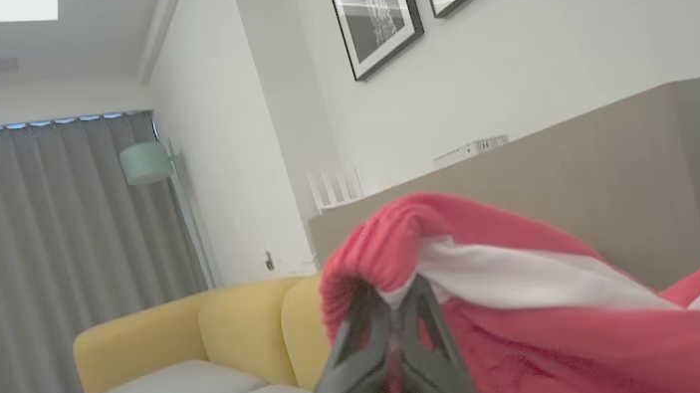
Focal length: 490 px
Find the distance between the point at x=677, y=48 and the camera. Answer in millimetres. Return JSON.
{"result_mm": 1021}

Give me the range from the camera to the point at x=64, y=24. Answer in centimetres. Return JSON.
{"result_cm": 311.7}

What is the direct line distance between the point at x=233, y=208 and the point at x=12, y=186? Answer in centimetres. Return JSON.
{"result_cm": 169.6}

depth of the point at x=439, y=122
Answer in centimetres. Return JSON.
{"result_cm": 170.2}

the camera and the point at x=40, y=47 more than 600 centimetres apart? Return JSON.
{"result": false}

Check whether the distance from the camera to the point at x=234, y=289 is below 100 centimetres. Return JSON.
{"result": false}

